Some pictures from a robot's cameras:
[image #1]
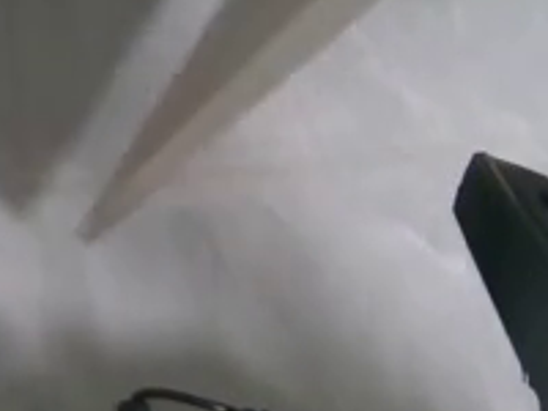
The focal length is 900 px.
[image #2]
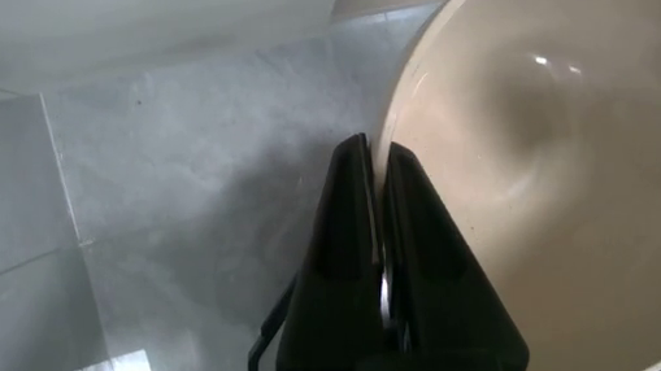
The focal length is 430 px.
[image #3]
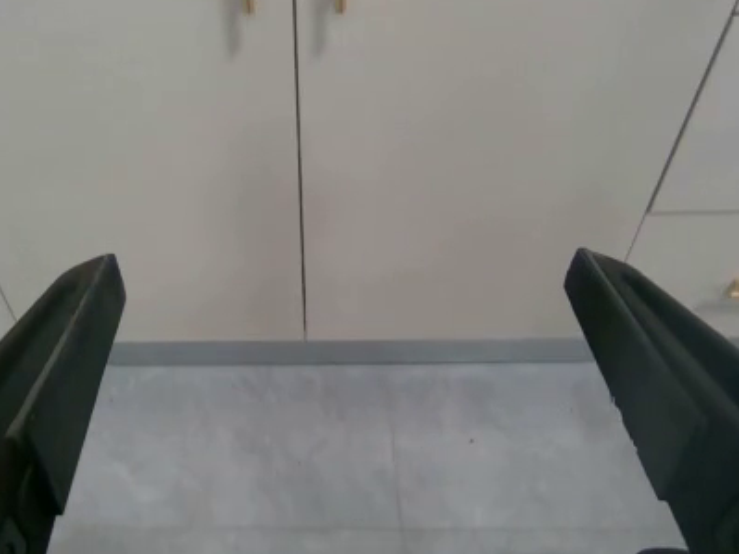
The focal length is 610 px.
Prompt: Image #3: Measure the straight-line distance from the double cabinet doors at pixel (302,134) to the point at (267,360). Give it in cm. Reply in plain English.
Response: roughly 44.9 centimeters

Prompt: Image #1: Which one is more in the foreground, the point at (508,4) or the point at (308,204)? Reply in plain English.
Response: Looks like the point at (308,204).

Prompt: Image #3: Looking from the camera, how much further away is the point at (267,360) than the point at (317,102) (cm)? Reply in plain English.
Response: 34.9 centimeters farther.

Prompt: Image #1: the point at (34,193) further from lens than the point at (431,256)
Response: No

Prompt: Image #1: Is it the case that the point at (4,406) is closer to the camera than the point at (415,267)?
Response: Yes

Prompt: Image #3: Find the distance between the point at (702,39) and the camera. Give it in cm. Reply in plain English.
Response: About 61.7 centimeters.

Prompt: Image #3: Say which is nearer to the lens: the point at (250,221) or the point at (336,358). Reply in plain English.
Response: The point at (250,221) sits closer.

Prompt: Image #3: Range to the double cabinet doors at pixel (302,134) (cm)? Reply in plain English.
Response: Approximately 64.7 centimeters.

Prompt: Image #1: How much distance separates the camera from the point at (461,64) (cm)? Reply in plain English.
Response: About 107.0 centimeters from the camera.

